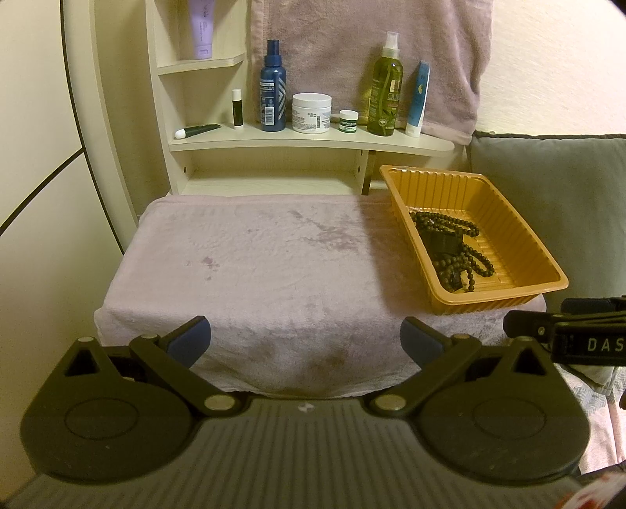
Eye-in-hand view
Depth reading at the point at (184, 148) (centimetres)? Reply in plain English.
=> From the lens, the point at (184, 148) is about 41.1 centimetres away.
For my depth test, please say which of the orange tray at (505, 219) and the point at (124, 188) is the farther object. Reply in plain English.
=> In this photo, of the orange tray at (505, 219) and the point at (124, 188), the more distant one is the point at (124, 188).
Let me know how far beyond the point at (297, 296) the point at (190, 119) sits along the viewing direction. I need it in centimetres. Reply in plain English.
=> Seen from the camera, the point at (190, 119) lies further off than the point at (297, 296) by about 14.6 centimetres.
